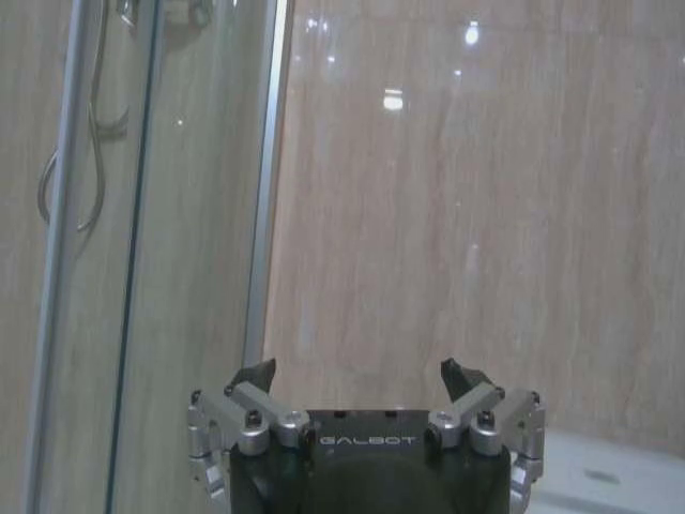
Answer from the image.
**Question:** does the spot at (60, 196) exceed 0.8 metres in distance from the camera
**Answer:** no

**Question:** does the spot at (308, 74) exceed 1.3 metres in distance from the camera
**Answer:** no

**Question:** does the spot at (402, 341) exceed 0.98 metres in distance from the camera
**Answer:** no

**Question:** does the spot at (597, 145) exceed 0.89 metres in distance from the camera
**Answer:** no

